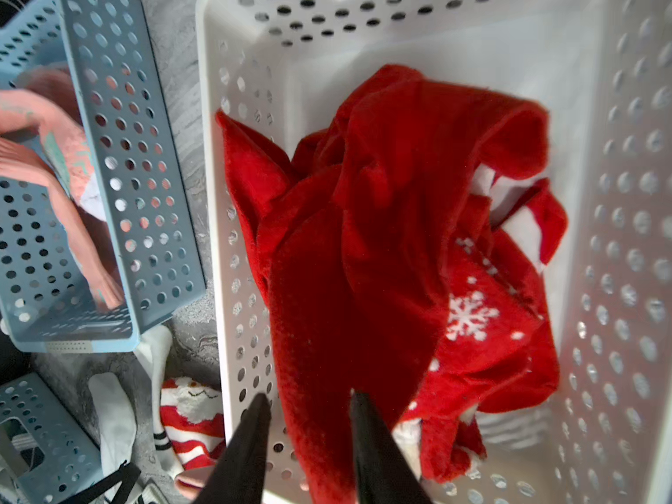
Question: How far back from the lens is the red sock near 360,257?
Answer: In this image, the depth of the red sock near 360,257 is roughly 0.130 metres.

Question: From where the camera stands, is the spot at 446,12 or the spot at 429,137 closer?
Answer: Between the spot at 446,12 and the spot at 429,137, the lens is nearest to the spot at 429,137.

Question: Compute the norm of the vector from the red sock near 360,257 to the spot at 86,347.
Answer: Straight-line distance, the red sock near 360,257 to the spot at 86,347: 0.258 metres.

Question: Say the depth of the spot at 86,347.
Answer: From the lens, the spot at 86,347 is about 0.236 metres away.

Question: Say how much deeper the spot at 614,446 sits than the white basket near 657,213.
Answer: Compared with the white basket near 657,213, the spot at 614,446 is farther from the lens by 0.022 metres.

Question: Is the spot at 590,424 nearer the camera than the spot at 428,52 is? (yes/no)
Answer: yes

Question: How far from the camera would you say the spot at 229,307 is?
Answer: From the viewpoint of this photo, the spot at 229,307 is 0.184 metres away.

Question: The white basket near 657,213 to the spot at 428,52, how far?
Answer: Measured in 3D, the distance from the white basket near 657,213 to the spot at 428,52 is 0.139 metres.

